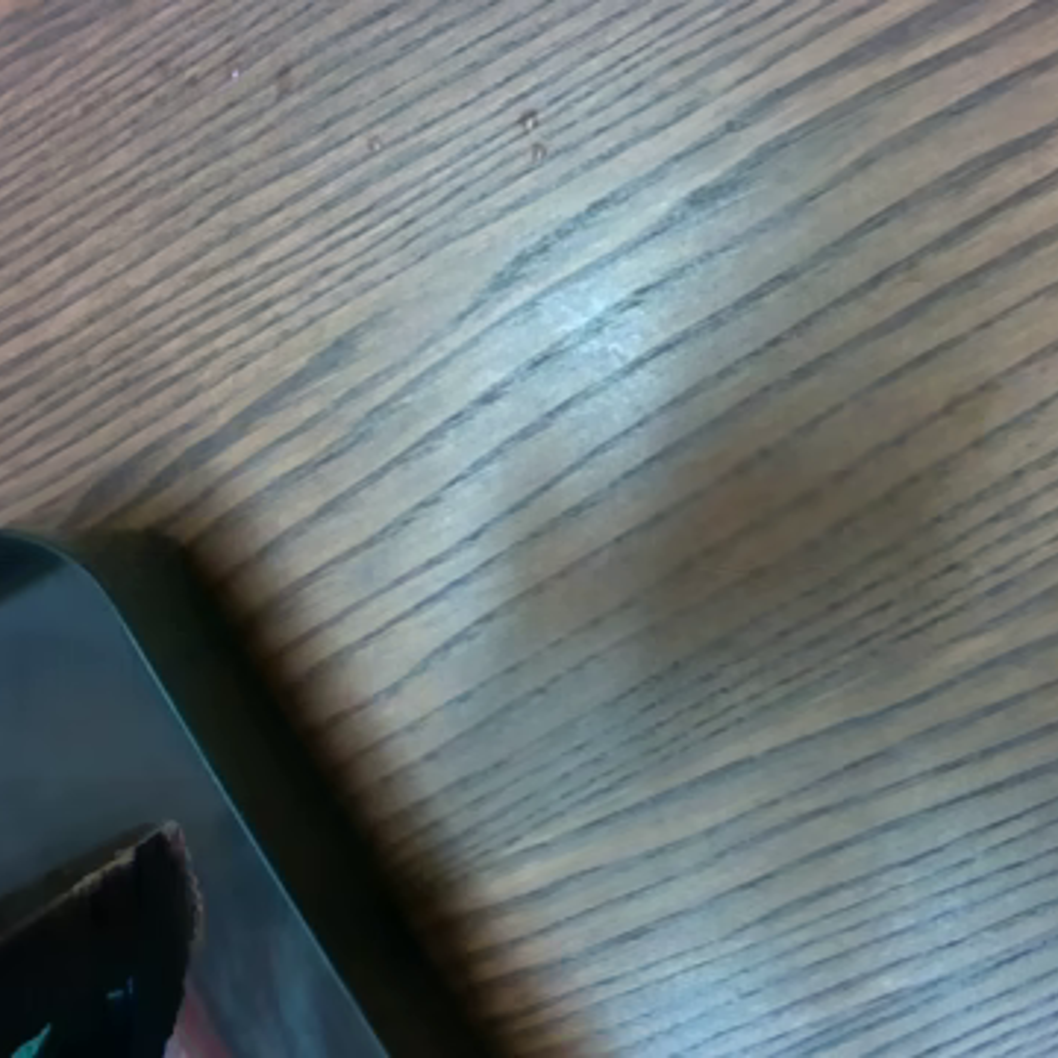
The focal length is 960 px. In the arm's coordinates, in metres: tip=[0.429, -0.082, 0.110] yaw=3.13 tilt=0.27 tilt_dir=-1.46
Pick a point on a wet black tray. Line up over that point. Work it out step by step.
Wet black tray: pixel (13, 706)
Spot straight below the gripper: (667, 602)
Offset right in the picture: about -0.150 m
Offset up in the picture: about -0.028 m
Picture right, in the arm's axes = (cos(yaw), sin(yaw)) = (cos(3.13), sin(3.13)) = (-1.000, 0.012)
Picture up, in the arm's axes = (-sin(yaw), cos(yaw)) = (-0.012, -1.000)
Move = offset right * picture right + offset up * picture up = -0.150 * (-1.000, 0.012) + (-0.028) * (-0.012, -1.000) = (0.150, 0.026) m
Target = tip + move = (0.429, -0.082) + (0.150, 0.026) = (0.579, -0.056) m
Distance to move = sqrt(0.150^2 + 0.026^2) = 0.152 m
Lined up already (within 0.02 m)? 0.152 >= 0.02, so no
